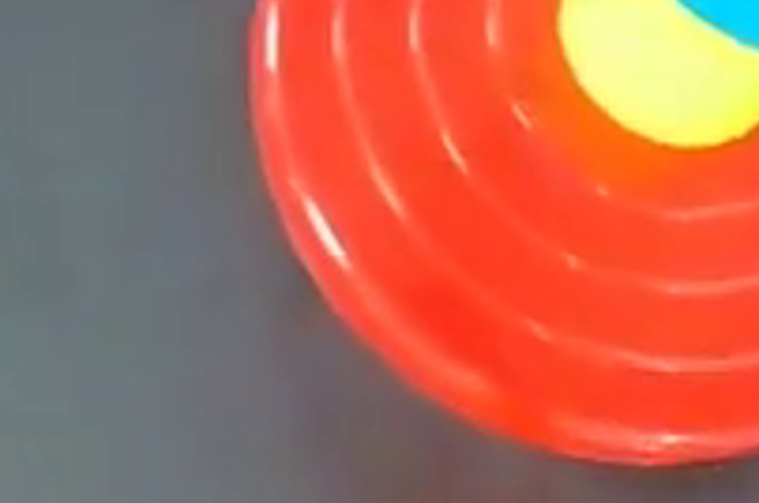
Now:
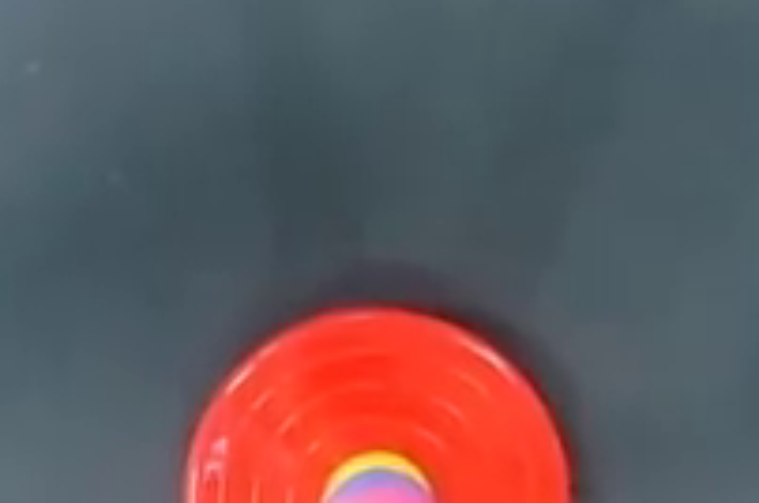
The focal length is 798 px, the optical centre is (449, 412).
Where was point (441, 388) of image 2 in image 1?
out of view
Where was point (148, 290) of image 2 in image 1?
out of view
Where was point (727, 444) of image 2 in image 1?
out of view
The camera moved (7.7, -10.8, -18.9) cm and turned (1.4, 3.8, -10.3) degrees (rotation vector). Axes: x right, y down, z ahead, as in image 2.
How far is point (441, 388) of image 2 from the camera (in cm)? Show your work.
Match in image 1: out of view, so can't triangulate
Depth by eye: about 33.8 cm
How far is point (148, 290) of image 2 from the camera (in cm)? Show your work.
Match in image 1: out of view, so can't triangulate
Depth by eye: about 34.4 cm
